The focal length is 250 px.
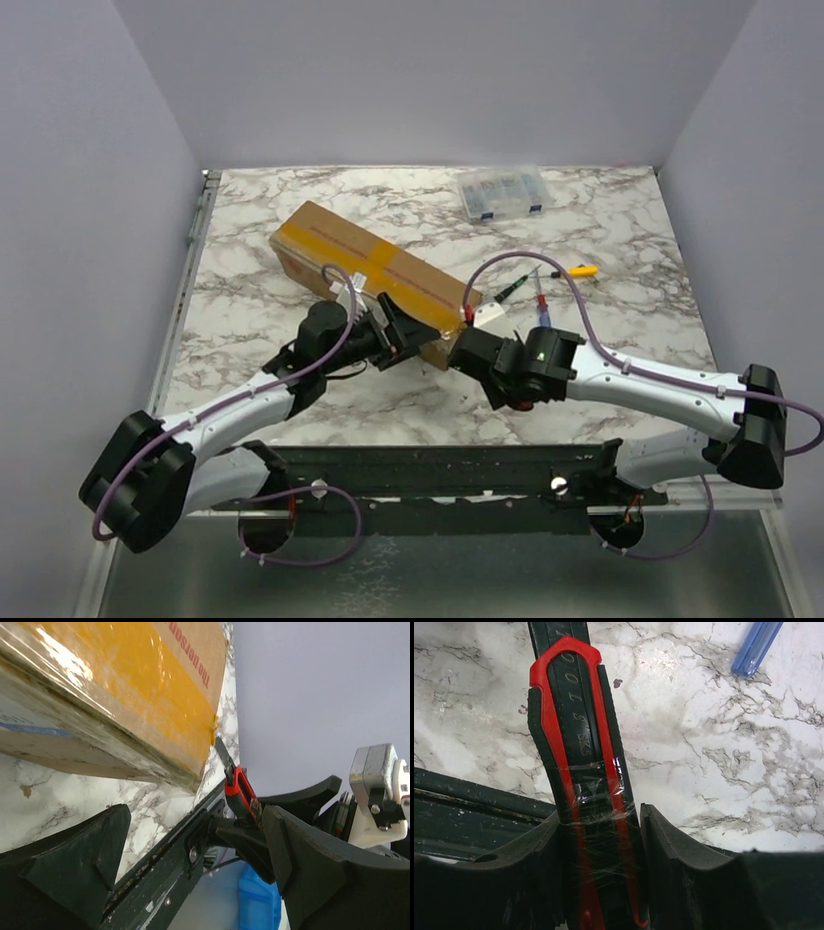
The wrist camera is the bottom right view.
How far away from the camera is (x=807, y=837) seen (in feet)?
1.26

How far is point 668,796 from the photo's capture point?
298 mm

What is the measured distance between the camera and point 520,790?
0.26 meters

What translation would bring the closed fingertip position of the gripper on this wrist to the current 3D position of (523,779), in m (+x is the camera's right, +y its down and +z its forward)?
(-0.093, -0.018, 0.104)

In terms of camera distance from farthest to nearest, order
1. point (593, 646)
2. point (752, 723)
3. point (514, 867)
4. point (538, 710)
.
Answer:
1. point (752, 723)
2. point (593, 646)
3. point (538, 710)
4. point (514, 867)

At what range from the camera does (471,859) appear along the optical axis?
273mm

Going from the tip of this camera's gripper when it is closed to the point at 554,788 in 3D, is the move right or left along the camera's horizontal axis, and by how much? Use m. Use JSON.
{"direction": "left", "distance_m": 0.019}

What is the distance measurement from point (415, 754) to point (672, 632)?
0.848ft

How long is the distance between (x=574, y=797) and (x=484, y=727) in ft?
0.57

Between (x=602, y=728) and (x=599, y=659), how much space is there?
25 mm

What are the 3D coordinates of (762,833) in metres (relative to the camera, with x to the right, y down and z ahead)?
(0.205, 0.080, 0.359)

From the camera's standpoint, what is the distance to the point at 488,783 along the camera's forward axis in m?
0.25

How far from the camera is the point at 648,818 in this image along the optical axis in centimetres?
11.4

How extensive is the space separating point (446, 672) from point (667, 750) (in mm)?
215

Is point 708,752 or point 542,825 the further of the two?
point 708,752

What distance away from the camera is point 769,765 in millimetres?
314

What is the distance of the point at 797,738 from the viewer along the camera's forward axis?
30.8 cm

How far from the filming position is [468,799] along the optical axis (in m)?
0.25

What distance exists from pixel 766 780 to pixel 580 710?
0.31 metres

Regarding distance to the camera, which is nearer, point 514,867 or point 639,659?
point 514,867

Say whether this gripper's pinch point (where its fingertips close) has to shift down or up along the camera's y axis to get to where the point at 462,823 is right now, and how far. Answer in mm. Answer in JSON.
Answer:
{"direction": "down", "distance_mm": 27}

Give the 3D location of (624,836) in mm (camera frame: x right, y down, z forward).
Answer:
(1, 24, 103)

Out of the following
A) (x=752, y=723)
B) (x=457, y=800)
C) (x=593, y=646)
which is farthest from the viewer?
(x=752, y=723)

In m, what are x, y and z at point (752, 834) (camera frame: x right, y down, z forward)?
(0.189, 0.081, 0.356)

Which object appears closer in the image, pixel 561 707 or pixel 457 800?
pixel 561 707

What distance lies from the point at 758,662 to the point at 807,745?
0.15 metres

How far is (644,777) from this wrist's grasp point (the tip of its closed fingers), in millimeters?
137
